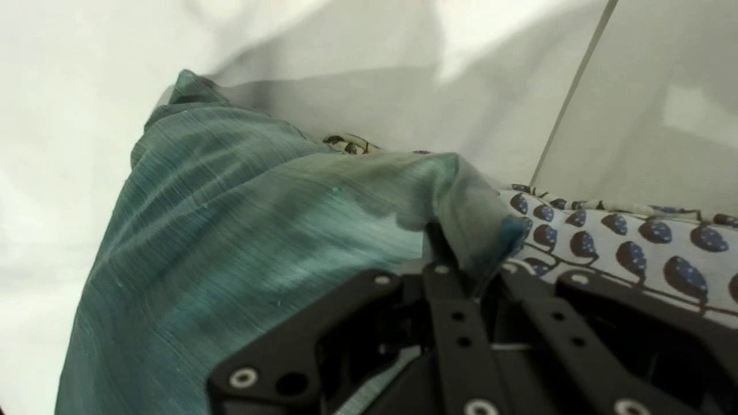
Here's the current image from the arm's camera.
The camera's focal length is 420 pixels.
<question>Along the camera's viewing axis, how much farther is pixel (x=450, y=27) than pixel (x=685, y=236)?</question>
<answer>6.2 in</answer>
<question>Along the camera's viewing axis, how much farther is pixel (x=4, y=185) than pixel (x=277, y=344)?</question>
<answer>12.0 in</answer>
<question>Hey, which is nearer the camera, pixel (x=350, y=74) or pixel (x=33, y=230)?</question>
<answer>Pixel (x=350, y=74)</answer>
<question>Checking: how far is pixel (x=406, y=140) from my camera right now?</question>
<answer>15.4 in</answer>
<question>What's the as-the-crow-flies distance from pixel (x=406, y=140) to pixel (x=4, y=185)?</question>
<answer>14.9 in</answer>
<question>What's the length of the vector from pixel (x=350, y=74) to pixel (x=685, y=236)?</question>
<answer>10.5 in</answer>
<question>Pixel (x=33, y=230) to pixel (x=277, y=344), how far?</question>
<answer>18.0 in</answer>
